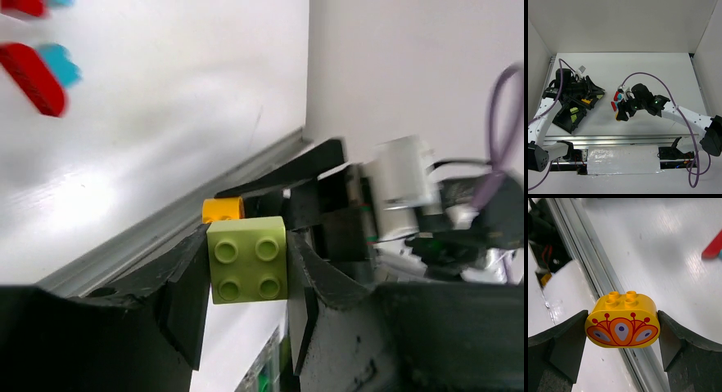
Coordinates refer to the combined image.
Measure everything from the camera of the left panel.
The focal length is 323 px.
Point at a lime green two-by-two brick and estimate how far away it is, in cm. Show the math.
Pixel: (247, 261)
Endpoints: (245, 219), (252, 301)
Span in the image = √((252 - 245)² + (301 - 219)²) = 82 px
Actual span ≈ 3.5 cm
Distance = focal length · actual span / span in the image = 323 · 3.5 / 82 = 13.8 cm
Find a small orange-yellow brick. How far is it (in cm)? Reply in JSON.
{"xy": [223, 210], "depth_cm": 27.3}
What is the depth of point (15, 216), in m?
0.29
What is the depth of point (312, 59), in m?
0.78
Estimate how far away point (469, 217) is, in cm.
22.9
